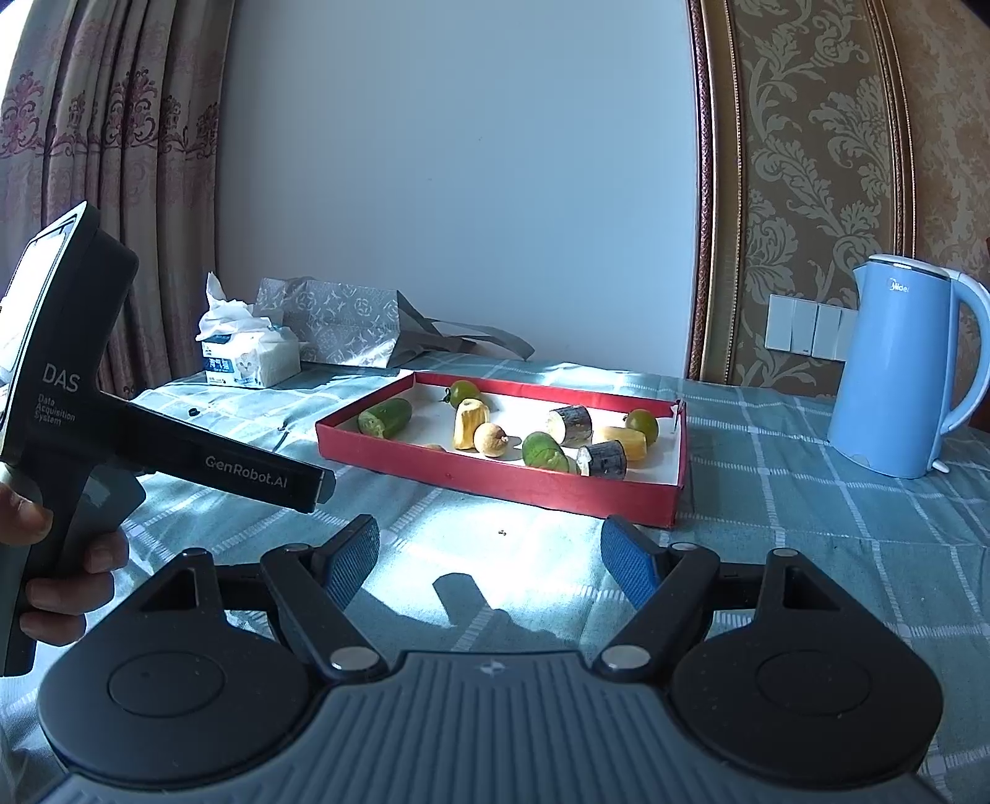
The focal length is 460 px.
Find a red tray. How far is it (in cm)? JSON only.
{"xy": [648, 501], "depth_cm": 30.3}
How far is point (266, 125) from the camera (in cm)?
96.6
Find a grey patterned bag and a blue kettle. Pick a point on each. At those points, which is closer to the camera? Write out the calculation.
Grey patterned bag: at (341, 325), depth ≈ 67.5 cm
Blue kettle: at (885, 400), depth ≈ 35.9 cm
Compare the depths: 35.9 < 67.5
Closer to the camera: blue kettle
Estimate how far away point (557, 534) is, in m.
0.31
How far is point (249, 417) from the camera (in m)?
0.50
